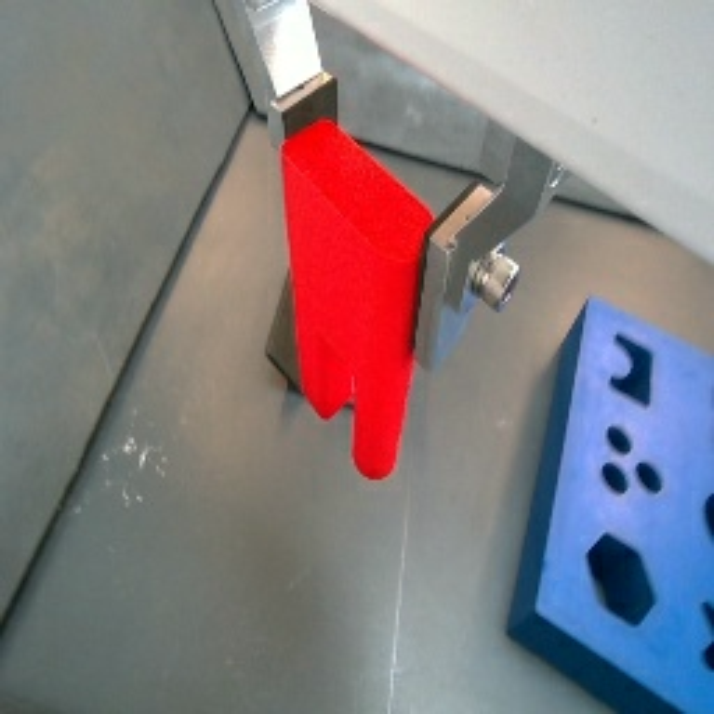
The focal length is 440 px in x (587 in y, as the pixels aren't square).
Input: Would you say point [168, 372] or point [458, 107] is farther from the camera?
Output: Point [458, 107].
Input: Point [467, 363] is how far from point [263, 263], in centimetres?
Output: 21.5 centimeters.
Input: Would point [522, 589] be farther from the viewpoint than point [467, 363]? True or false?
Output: False.
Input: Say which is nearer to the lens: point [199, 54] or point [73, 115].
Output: Point [73, 115].
